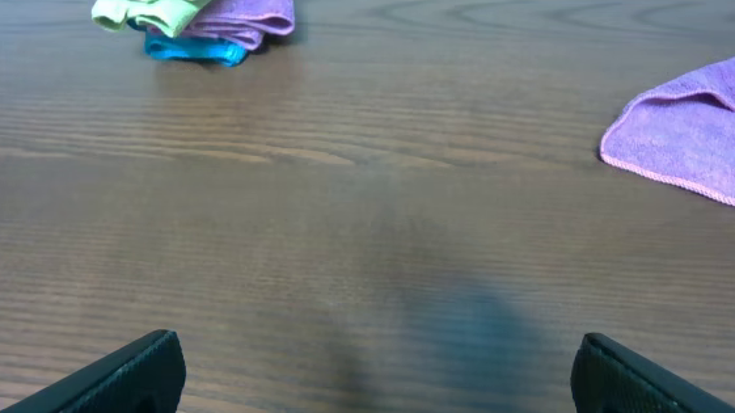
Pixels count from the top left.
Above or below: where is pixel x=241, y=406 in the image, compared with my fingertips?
below

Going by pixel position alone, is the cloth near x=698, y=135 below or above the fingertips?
above

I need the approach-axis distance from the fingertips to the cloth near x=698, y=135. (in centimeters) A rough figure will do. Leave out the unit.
25

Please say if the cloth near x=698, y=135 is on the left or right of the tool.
right

